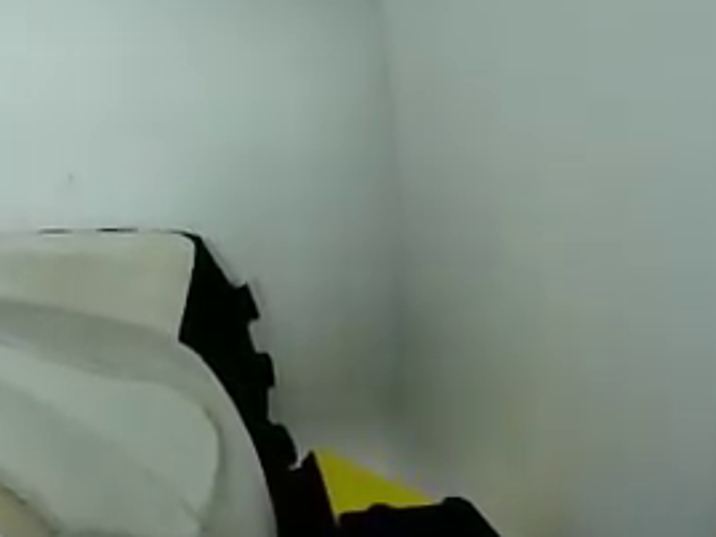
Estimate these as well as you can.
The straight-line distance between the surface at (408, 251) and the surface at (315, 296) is 0.026 m.
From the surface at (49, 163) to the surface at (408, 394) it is 0.109 m.
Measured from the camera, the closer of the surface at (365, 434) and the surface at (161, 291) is the surface at (161, 291).
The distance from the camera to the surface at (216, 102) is 0.125 m.
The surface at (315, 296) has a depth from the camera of 0.142 m.
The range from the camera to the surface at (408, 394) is 0.147 m.
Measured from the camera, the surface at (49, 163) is 0.118 m away.
